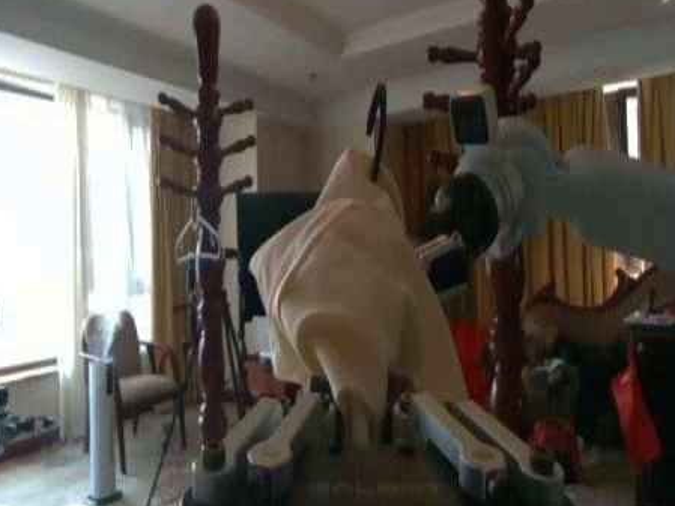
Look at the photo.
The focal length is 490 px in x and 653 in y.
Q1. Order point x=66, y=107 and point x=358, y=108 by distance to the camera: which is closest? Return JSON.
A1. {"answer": "point x=66, y=107"}

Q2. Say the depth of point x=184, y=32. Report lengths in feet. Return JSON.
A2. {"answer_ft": 12.5}

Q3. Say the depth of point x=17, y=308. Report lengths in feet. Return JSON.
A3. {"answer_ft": 13.6}

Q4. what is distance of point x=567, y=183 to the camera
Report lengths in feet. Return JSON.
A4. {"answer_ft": 1.8}

